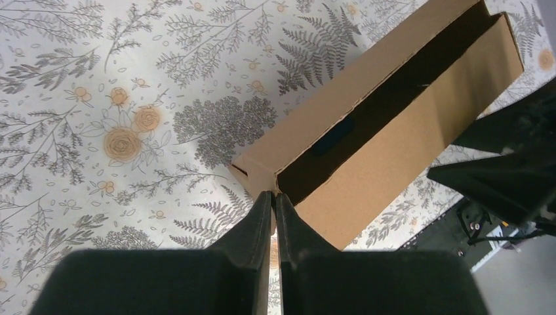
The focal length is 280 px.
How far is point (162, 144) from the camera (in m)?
0.341
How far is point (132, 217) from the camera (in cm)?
33.5
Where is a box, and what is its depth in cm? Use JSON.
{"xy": [348, 150], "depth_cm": 20.1}
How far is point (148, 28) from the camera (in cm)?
33.0
